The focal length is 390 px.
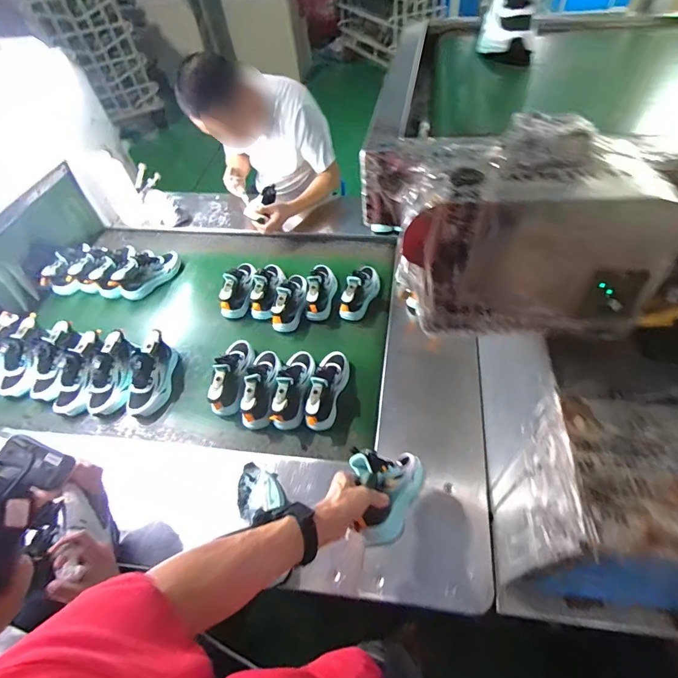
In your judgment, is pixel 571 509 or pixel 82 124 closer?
pixel 571 509

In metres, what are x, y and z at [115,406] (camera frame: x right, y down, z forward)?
(-0.556, 0.164, 1.030)

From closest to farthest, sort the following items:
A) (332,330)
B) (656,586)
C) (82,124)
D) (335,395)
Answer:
(656,586)
(335,395)
(332,330)
(82,124)

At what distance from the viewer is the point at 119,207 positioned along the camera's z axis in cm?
146.4

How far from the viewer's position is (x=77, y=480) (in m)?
0.706

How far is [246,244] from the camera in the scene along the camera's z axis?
1360mm

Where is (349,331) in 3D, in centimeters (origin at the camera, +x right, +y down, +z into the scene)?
(3.8, -2.8, 112.0)

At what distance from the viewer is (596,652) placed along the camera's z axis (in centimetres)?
109.0

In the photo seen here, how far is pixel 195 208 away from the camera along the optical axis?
145.9 cm

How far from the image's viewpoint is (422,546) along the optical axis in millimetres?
754

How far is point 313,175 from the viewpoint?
145.8 centimetres

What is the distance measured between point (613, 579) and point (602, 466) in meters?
0.398

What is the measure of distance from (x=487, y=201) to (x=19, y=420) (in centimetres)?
120.4

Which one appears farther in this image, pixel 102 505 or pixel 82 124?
pixel 82 124

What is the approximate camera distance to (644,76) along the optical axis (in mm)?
820

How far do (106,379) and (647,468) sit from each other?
1.120 meters

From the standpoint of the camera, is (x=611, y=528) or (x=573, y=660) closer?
(x=611, y=528)

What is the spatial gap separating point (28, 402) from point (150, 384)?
1.088ft

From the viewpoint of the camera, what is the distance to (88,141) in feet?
4.503

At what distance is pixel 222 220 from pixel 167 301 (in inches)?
14.49

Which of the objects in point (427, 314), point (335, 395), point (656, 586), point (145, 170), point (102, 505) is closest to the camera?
point (427, 314)

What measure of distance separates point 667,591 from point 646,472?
395 millimetres

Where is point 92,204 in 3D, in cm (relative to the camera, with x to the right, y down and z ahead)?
(-84.3, -47.4, 138.8)
